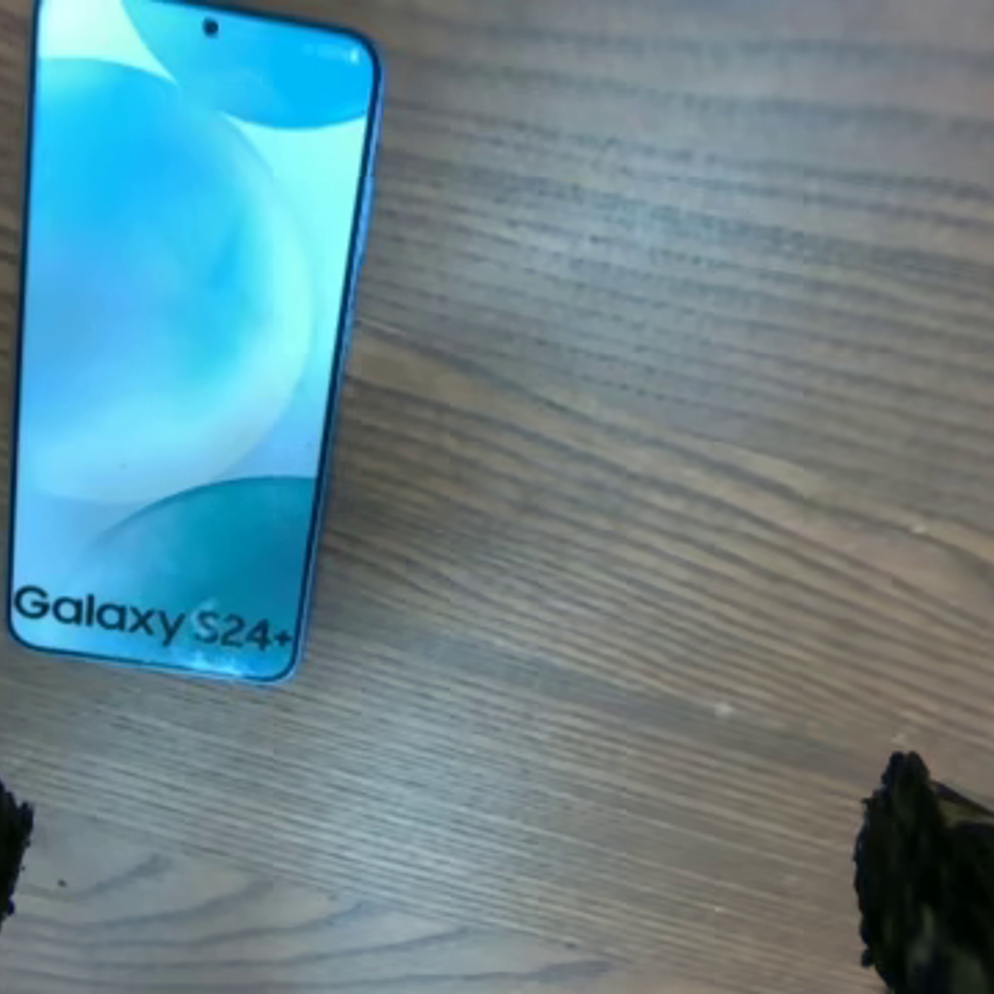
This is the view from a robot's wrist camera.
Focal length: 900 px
left or right for the phone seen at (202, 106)
Options: left | right
Answer: left
If we only count the gripper's forward direction, how far is the phone from the fingertips?
Options: 461 mm | 140 mm | 254 mm
Answer: 140 mm
Using the camera on my hand, how far up or down is the phone from where I point?
Options: down by 63 mm | up by 63 mm
Answer: up by 63 mm
